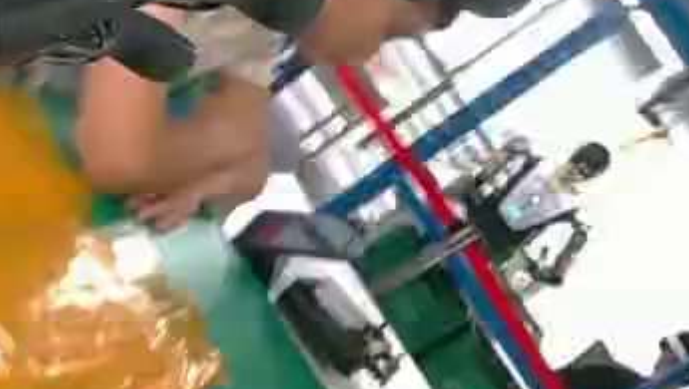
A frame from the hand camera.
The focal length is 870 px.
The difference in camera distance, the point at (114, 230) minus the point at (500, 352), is -2173 millimeters.
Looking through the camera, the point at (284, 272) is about 1144 millimeters away.
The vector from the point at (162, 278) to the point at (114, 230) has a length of 66 millimeters.
